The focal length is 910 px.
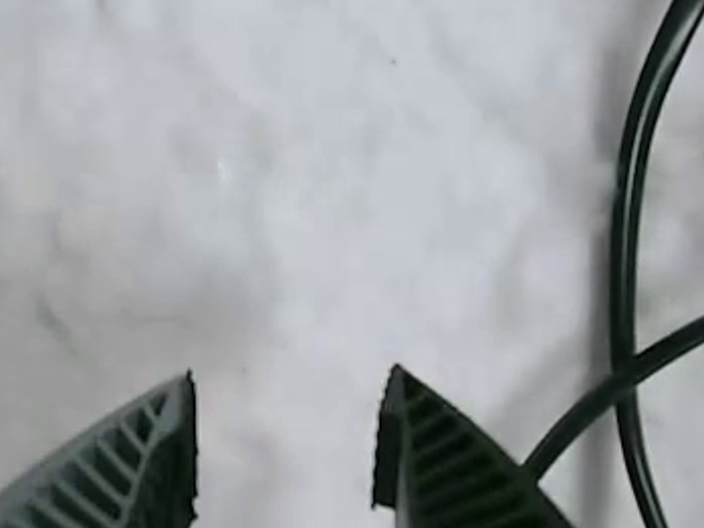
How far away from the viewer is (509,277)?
0.508 feet

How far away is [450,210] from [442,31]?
0.03 metres

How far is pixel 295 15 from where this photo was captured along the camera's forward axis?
0.493 feet

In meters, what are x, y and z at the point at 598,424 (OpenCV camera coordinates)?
(0.040, 0.026, 0.157)

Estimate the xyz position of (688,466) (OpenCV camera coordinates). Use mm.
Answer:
(55, 33, 158)

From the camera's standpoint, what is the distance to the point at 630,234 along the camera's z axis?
5.94 inches

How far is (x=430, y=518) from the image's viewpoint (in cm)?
9.8

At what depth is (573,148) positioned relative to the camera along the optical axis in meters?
0.15

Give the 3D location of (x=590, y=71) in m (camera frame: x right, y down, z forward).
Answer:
(0.038, -0.031, 0.153)

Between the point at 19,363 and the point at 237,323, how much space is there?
39mm

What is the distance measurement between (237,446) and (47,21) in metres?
0.08

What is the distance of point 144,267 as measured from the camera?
15.3cm

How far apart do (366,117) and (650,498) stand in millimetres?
76

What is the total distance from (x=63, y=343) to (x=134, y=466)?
2.11 inches

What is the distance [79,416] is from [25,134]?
4.9 cm

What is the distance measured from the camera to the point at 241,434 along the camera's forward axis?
15.5 centimetres

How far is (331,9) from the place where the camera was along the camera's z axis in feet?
0.49

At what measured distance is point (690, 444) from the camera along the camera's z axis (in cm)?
15.8
